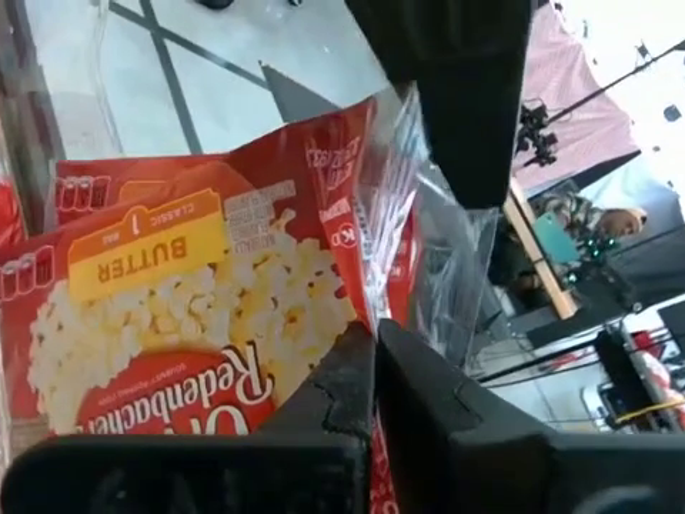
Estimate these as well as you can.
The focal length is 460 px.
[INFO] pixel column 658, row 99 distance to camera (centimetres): 349.4
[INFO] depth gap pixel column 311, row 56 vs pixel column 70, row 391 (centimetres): 332.3
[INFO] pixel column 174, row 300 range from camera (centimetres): 13.5
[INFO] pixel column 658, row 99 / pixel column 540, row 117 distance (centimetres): 157.2
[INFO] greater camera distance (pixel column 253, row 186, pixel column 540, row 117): pixel column 540, row 117
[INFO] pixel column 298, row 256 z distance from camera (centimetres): 11.9
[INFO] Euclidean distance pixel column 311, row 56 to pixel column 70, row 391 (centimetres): 367.3
